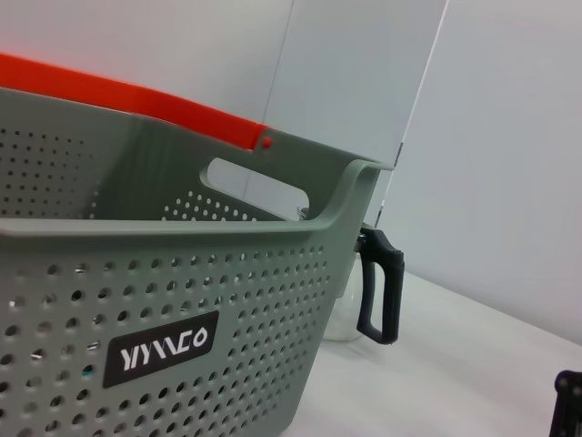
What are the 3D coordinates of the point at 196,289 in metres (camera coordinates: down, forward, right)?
(0.029, 0.237, -0.038)

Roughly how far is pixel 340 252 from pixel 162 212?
0.21 m

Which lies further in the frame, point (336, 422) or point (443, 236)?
point (443, 236)

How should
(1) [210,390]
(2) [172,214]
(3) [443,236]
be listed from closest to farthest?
(1) [210,390], (2) [172,214], (3) [443,236]

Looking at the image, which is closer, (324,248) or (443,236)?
(324,248)

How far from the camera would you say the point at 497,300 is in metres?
0.89

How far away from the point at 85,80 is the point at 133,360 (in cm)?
29.0

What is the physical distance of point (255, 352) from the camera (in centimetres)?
29.2

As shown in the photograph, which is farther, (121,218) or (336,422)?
(121,218)

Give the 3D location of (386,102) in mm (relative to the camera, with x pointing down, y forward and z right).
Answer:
(-184, 851, 155)

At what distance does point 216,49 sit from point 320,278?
30.4cm

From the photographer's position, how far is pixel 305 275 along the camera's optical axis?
1.017 ft

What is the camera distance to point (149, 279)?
213 millimetres

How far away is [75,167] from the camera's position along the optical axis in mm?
450

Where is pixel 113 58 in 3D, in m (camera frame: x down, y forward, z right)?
(-0.134, 0.458, -0.141)

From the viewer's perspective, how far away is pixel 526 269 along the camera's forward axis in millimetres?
861

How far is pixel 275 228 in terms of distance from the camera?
0.25m

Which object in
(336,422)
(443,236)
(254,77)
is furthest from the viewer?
(443,236)

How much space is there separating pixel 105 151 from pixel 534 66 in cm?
66.1

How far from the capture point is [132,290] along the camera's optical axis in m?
0.21

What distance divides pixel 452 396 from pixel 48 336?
425 millimetres

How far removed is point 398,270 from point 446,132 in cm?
45.7

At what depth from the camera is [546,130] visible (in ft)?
2.73
